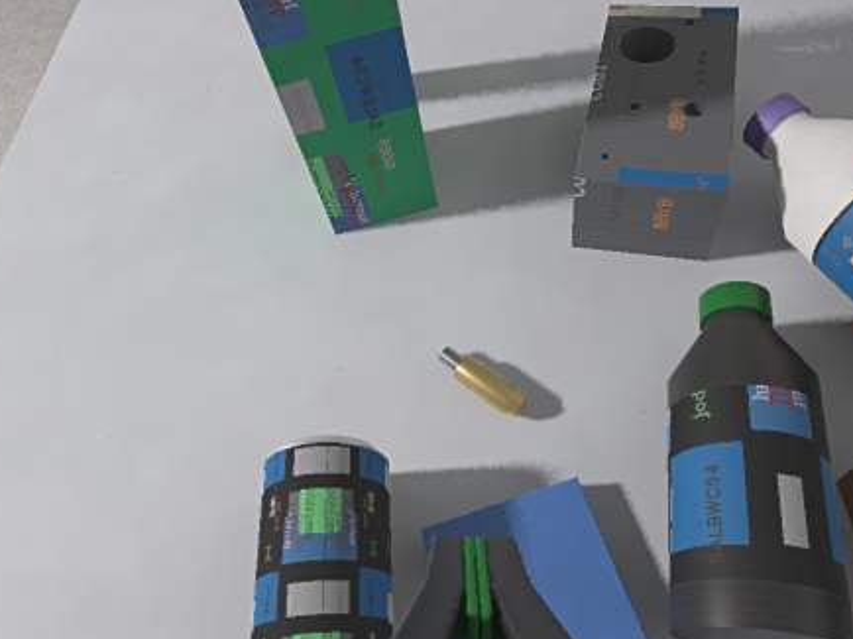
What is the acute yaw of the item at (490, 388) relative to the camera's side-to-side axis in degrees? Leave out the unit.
43

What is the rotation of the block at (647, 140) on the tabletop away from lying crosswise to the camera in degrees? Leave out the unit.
75

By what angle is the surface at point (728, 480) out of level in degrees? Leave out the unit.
27

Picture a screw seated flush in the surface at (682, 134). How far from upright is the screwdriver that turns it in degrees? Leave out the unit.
0

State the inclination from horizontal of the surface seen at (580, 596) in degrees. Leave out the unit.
0

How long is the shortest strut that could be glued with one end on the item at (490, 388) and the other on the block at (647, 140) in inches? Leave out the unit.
3.5

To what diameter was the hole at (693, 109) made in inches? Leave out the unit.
0.4

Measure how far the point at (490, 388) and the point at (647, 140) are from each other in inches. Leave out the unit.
5.6

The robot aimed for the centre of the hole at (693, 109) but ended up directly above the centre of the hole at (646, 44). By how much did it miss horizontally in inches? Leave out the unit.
2.2

